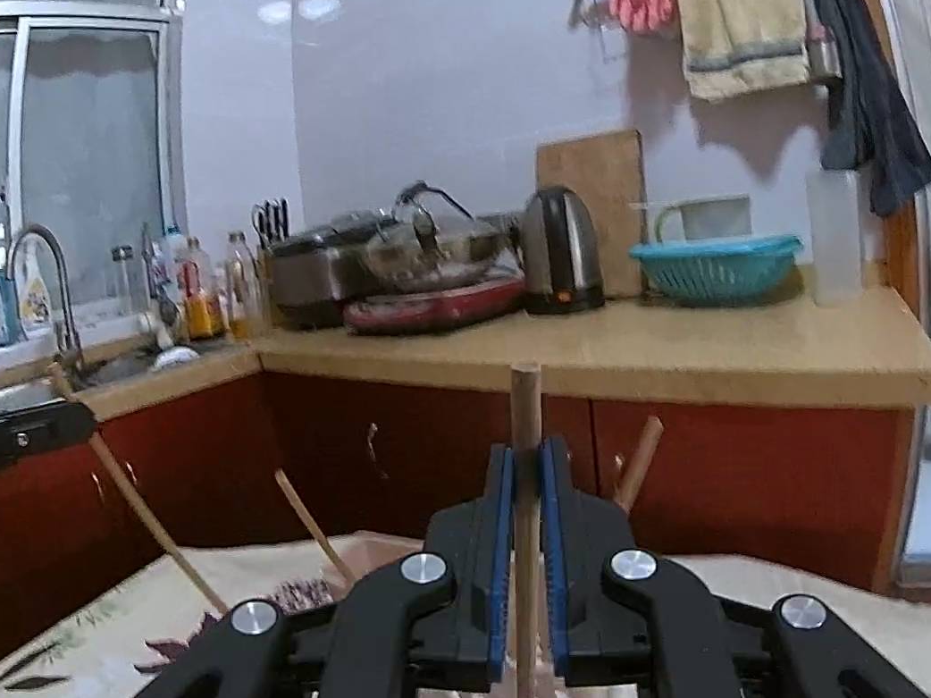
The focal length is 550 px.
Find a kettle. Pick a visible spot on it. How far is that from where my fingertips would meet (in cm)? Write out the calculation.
Where the fingertips would meet: at (529, 475), depth: about 12.9 cm
Kettle: at (556, 227), depth: about 94.4 cm
Ahead = object depth - fingertip depth = 94.4 - 12.9 = 81.5 cm
Right of the fingertips: about 5.4 cm
Down from the fingertips: about -20.5 cm
Distance = sqrt(ahead^2 + right^2 + down^2) = sqrt(81.5^2 + 5.4^2 + (-20.5)^2) = 84.2 cm
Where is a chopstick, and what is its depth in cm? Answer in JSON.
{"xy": [104, 457], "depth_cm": 19.0}
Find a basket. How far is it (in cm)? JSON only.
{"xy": [730, 272], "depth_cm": 81.5}
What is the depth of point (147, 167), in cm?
142.1
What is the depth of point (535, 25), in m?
1.179
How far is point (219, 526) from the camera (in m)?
0.909
